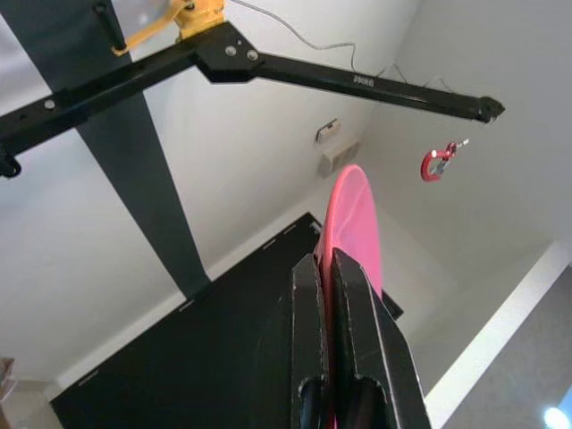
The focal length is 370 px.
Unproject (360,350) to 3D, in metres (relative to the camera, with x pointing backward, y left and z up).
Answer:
(-0.069, -0.014, -0.027)

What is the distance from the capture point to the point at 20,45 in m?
0.73

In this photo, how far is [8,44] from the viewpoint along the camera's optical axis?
0.72 metres

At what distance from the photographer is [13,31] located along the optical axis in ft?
2.32

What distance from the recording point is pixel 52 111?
700 millimetres

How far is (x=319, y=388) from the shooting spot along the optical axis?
6.6 cm

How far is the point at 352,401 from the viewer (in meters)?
0.07

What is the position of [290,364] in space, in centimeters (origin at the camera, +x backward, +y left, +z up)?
(-6.7, 0.0, -2.8)

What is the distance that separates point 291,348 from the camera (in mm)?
70

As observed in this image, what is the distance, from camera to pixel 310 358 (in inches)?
2.68

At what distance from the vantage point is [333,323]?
0.260 feet

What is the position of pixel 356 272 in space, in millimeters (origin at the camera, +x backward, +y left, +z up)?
(-89, -17, -15)

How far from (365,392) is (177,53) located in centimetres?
87.3

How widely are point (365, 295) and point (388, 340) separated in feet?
0.04

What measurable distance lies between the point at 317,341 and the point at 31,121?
0.82 metres
